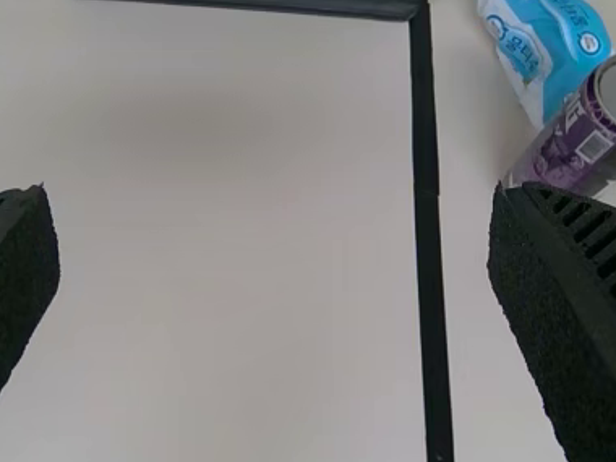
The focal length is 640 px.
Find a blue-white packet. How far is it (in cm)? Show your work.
Location: (553, 39)
Opposite edges: (501, 60), (595, 12)
Size in the image = √((595 − 501)² + (60 − 12)²) = 106 px
True size ≈ 7.8 cm
Depth = focal length × true size ÷ size in the image = 640 × 7.8 ÷ 106 = 47.1 cm
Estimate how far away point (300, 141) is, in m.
0.48
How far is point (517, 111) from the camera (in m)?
0.51
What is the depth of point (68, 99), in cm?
48.3
